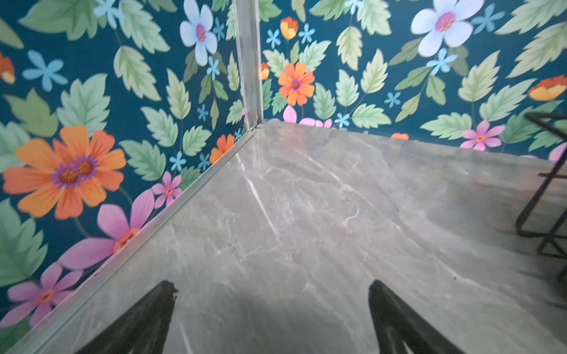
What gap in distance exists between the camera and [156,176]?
1.050 feet

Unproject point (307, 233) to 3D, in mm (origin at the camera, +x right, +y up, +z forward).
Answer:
(41, -60, 233)

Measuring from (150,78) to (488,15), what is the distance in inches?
20.17

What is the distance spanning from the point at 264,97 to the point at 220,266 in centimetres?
42.0

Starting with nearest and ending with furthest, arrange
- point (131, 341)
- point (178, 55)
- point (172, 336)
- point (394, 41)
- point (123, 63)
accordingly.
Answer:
1. point (131, 341)
2. point (172, 336)
3. point (123, 63)
4. point (178, 55)
5. point (394, 41)

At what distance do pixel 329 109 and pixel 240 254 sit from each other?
0.376m

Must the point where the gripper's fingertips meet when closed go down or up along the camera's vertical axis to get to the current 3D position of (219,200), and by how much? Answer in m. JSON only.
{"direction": "up", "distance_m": 0.022}

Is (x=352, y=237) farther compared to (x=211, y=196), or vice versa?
(x=211, y=196)

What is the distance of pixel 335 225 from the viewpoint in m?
0.240

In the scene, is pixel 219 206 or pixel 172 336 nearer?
pixel 172 336

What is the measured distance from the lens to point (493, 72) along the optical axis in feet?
1.081

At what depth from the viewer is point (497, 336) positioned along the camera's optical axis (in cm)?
15.5

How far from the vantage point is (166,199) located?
0.346m

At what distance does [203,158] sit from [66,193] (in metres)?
0.220

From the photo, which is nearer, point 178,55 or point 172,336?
point 172,336

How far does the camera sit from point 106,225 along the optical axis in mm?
263

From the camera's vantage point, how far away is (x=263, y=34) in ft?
1.434

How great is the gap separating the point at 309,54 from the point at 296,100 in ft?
0.314

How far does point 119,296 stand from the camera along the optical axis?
0.188 meters

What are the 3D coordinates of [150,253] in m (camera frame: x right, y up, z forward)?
(-0.136, -0.078, 0.221)

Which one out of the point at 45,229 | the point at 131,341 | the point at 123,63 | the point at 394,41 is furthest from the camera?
the point at 394,41

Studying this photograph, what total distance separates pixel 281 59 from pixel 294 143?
0.644 ft

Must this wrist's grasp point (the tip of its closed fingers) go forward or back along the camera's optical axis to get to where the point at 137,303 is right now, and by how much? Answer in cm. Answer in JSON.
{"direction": "back", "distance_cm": 2.0}

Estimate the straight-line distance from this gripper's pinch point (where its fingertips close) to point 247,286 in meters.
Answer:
0.108

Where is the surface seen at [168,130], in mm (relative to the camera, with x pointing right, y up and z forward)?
(-170, 74, 325)

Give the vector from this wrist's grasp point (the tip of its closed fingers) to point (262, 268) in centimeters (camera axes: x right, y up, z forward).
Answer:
(-0.9, -3.5, 10.9)

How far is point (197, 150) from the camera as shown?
1.292 ft
